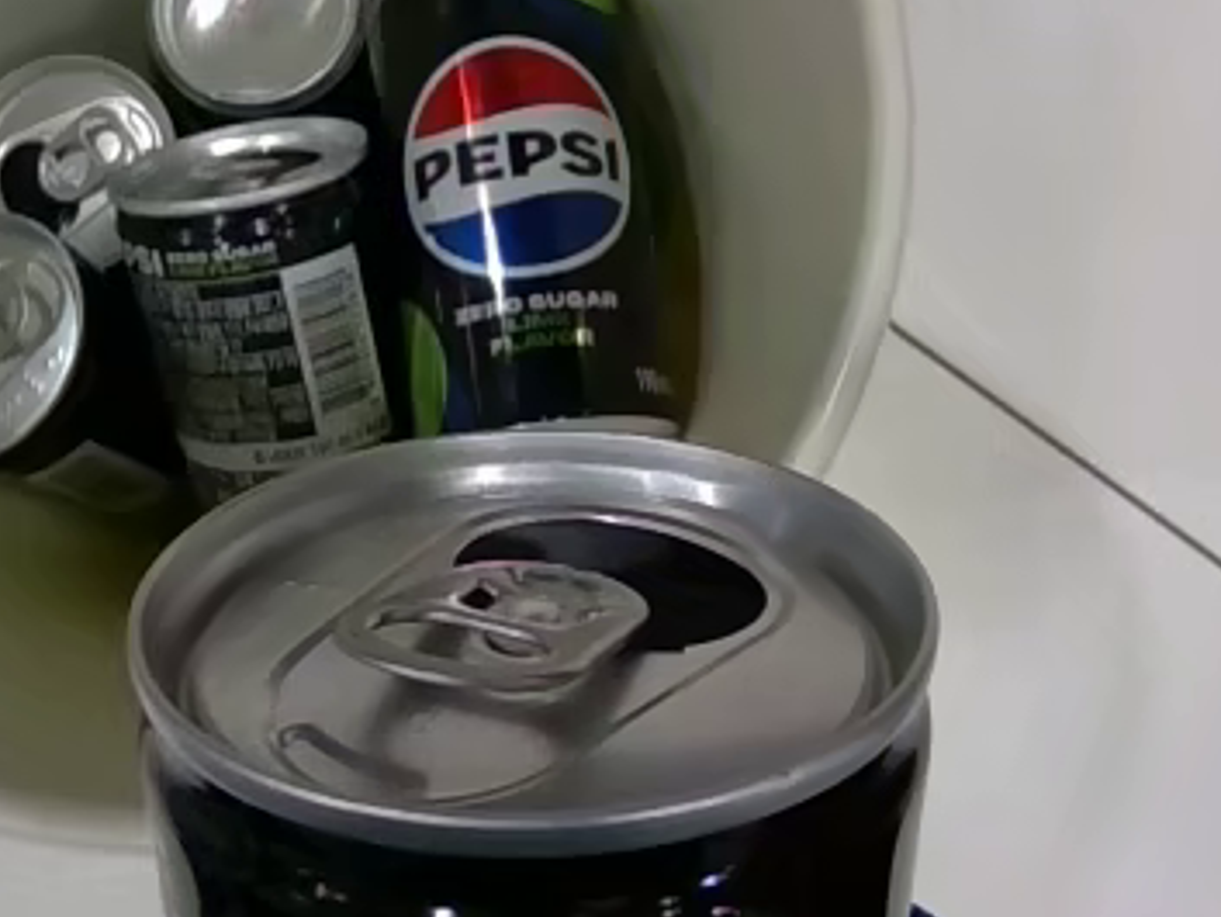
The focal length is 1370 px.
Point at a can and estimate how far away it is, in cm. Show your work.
Location: (254, 285)
Endpoints: (150, 328), (370, 284)
Apparent size = √((370 − 150)² + (328 − 284)²) = 224 px
Physical size ≈ 4.4 cm
Depth = focal length × physical size / apparent size = 1370 × 4.4 / 224 = 26.9 cm
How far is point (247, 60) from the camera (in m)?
0.306
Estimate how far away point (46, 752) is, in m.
0.212
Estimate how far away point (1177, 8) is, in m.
0.424
